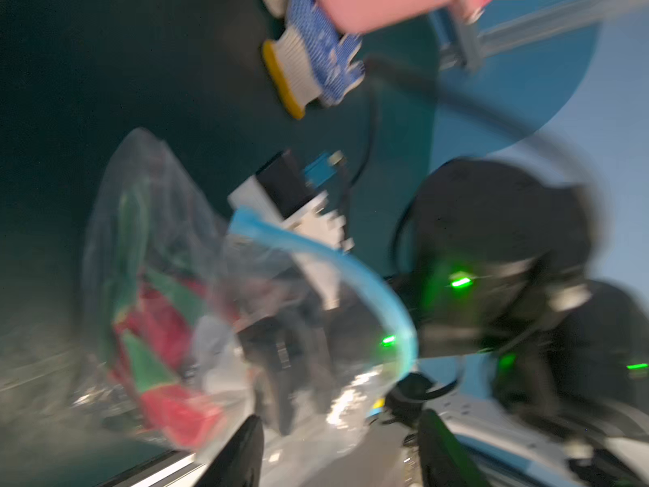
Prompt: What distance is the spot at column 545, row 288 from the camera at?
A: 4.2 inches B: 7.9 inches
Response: A

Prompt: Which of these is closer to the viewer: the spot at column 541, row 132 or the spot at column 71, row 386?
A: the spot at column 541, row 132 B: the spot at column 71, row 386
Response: B

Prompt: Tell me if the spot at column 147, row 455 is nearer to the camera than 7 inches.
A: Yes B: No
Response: B

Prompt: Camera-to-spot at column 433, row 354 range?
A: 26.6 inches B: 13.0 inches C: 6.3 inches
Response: C

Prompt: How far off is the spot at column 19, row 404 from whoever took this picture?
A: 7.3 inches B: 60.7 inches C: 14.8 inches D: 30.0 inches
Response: A

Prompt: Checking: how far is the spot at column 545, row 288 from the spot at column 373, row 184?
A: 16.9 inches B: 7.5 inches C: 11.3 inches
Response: A

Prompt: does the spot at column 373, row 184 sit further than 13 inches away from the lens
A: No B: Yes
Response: B

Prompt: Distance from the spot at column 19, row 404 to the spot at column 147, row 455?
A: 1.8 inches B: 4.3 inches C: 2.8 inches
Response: B

